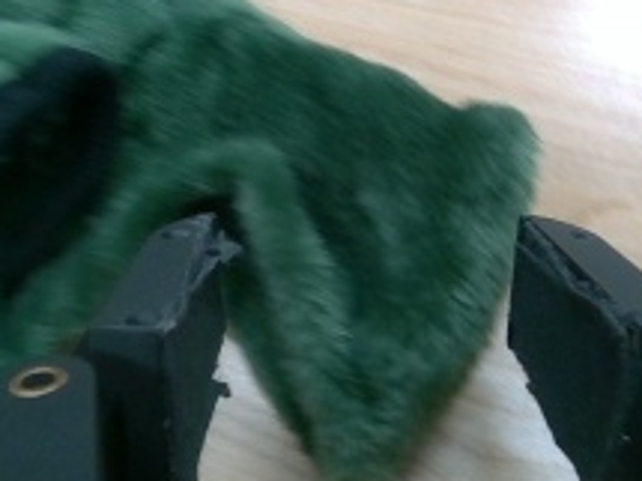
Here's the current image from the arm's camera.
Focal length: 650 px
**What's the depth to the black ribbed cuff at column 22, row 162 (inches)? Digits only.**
5.3

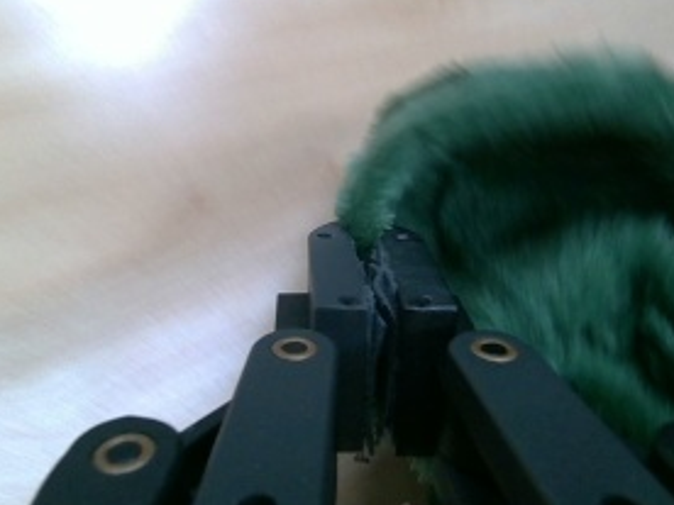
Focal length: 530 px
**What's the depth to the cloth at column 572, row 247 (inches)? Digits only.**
5.0

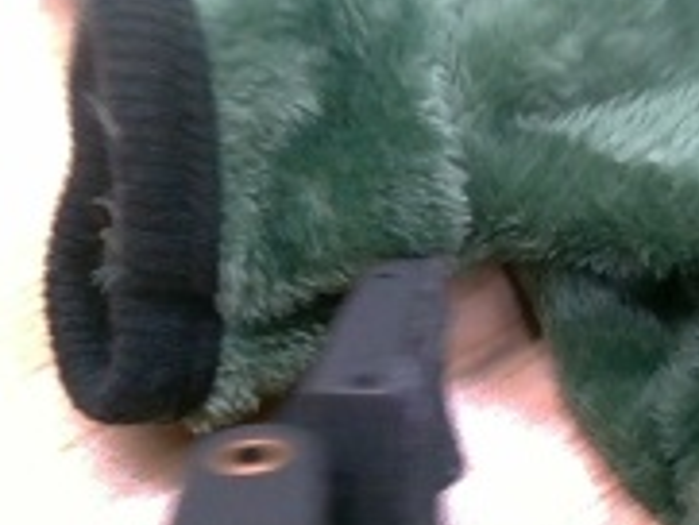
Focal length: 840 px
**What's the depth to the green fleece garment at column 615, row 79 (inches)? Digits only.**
4.2

